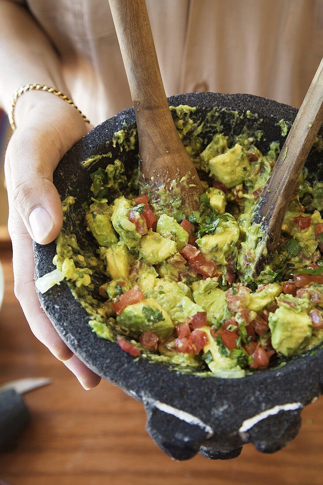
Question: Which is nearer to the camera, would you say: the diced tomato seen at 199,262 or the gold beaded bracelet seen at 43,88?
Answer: diced tomato

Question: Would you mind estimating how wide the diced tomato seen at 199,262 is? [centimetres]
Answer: 1.1

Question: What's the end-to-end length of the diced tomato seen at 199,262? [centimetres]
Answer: 2.9

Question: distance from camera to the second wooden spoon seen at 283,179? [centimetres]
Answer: 44.4

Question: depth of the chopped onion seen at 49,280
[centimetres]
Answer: 41.7

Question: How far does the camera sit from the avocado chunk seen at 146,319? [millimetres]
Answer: 413

